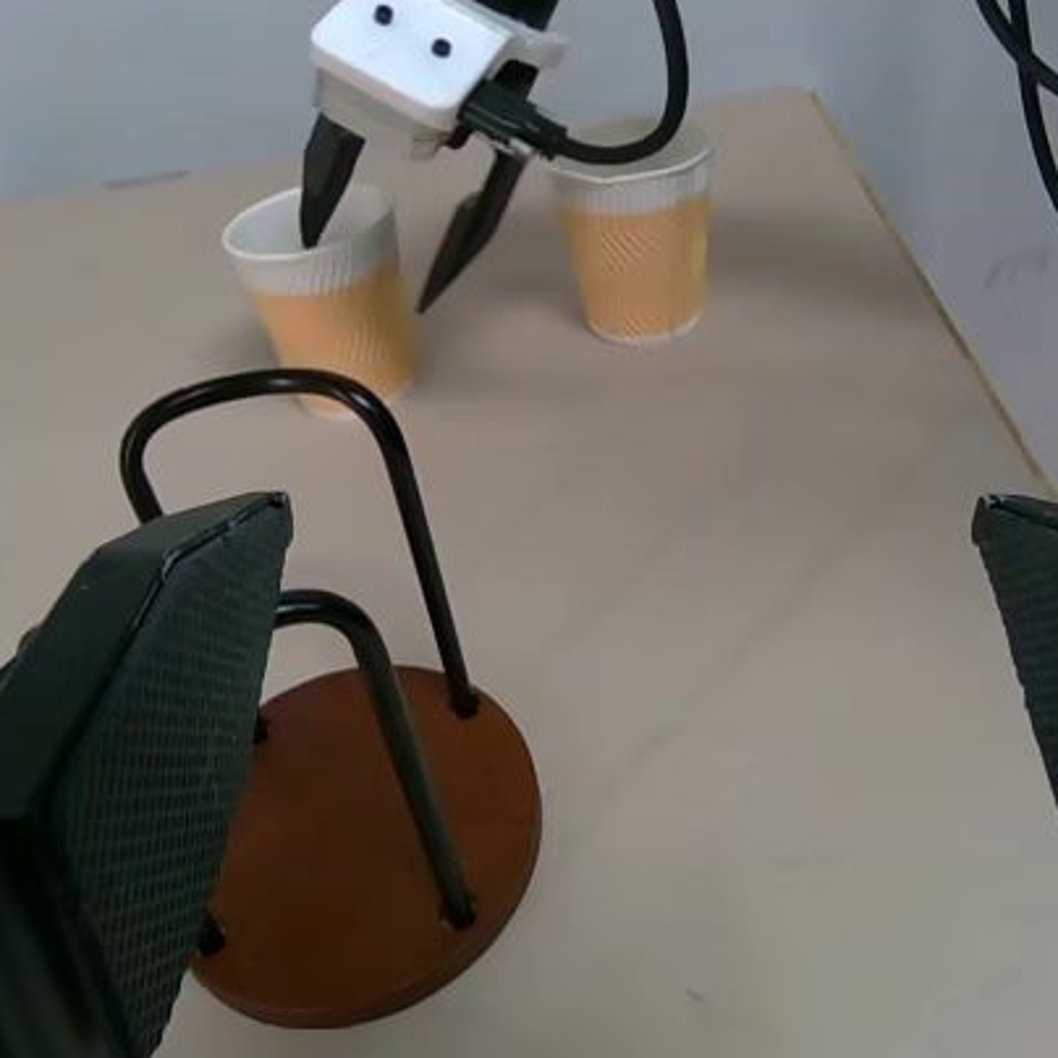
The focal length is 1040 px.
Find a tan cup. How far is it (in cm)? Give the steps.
Pixel: (328, 299)
Edges: (258, 309), (398, 285)
Size in the image = sqrt((398 - 258)**2 + (309 - 285)**2) = 142 px
Real size ~ 5.8 cm
Depth = focal length * real size / size in the image = 1040 * 5.8 / 142 = 42.5 cm
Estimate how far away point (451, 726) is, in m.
0.294
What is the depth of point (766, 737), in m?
0.287
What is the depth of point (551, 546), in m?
0.361
